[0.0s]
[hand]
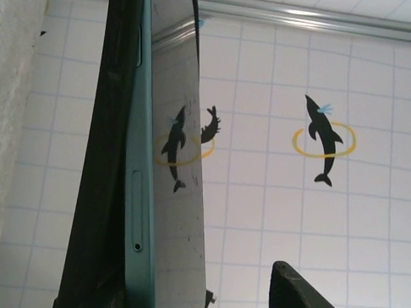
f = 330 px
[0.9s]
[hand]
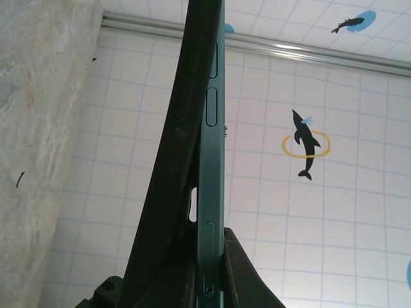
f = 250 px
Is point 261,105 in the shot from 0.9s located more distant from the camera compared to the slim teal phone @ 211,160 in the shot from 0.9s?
yes

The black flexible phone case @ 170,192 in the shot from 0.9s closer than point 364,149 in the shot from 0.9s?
yes

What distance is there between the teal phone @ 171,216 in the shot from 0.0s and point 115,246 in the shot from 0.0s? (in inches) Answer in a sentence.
Measured point to point, the teal phone @ 171,216 in the shot from 0.0s and point 115,246 in the shot from 0.0s are 1 inch apart.

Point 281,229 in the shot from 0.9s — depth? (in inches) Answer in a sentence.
Looking through the camera, point 281,229 in the shot from 0.9s is about 25 inches away.

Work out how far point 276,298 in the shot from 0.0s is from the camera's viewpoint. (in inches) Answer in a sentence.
Point 276,298 in the shot from 0.0s sits 3 inches from the camera.

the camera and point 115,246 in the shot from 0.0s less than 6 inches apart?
yes

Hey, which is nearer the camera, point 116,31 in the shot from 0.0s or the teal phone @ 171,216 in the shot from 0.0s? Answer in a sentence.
Point 116,31 in the shot from 0.0s and the teal phone @ 171,216 in the shot from 0.0s differ in depth, and the closer of them is point 116,31 in the shot from 0.0s.

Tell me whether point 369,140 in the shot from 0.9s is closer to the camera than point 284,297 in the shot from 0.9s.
no

